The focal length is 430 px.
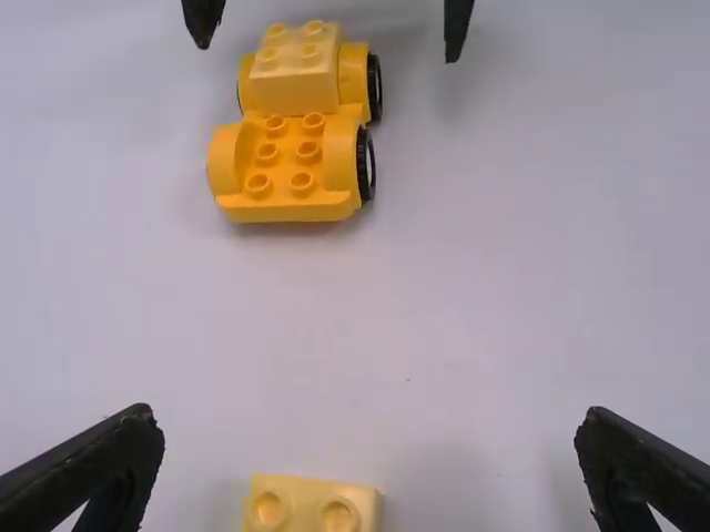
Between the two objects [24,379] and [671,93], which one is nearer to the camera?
[24,379]

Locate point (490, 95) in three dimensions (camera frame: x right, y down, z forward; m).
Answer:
(0.058, -0.080, 0.199)

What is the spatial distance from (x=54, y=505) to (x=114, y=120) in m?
0.22

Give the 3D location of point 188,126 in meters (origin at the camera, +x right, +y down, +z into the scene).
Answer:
(-0.089, -0.072, 0.216)

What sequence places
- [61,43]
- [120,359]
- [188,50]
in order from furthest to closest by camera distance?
[61,43]
[188,50]
[120,359]

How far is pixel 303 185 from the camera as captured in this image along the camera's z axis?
0.515ft

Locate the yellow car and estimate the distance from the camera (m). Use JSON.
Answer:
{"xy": [285, 165], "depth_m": 0.164}

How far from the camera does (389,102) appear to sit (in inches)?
8.09

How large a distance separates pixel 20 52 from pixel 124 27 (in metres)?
0.07

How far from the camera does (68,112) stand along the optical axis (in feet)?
0.78

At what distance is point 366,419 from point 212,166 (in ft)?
0.34

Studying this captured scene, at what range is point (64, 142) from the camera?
8.79 inches

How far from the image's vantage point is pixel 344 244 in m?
0.17

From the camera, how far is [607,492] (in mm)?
83

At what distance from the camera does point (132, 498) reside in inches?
3.30

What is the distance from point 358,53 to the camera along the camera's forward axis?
0.17m

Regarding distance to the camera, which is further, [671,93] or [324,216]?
[671,93]

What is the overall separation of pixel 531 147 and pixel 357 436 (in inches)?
5.23
